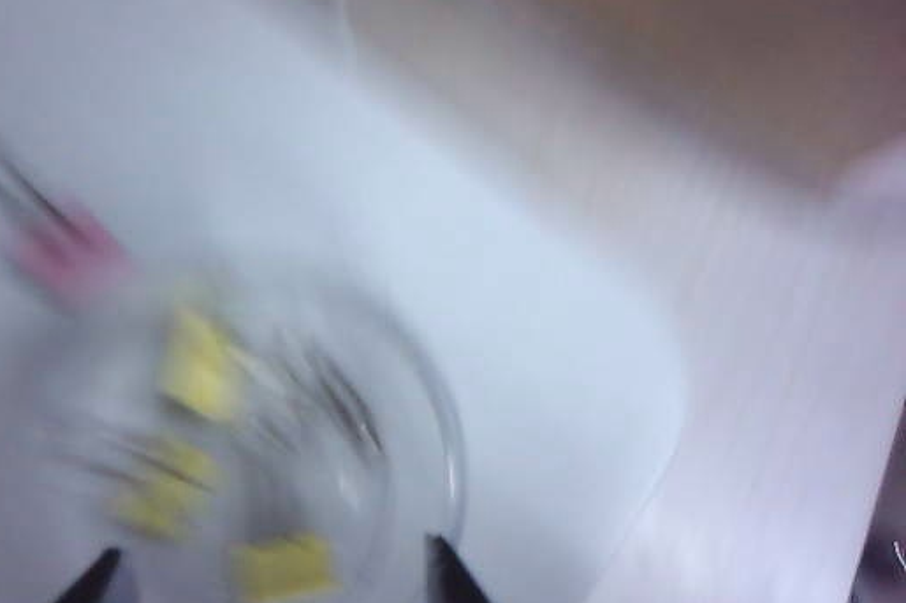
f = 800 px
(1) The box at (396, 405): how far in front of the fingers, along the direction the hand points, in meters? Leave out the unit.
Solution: 0.141
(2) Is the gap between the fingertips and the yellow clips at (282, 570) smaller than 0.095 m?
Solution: no
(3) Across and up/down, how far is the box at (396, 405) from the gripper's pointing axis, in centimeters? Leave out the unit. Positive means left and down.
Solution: [-2.1, 9.5]
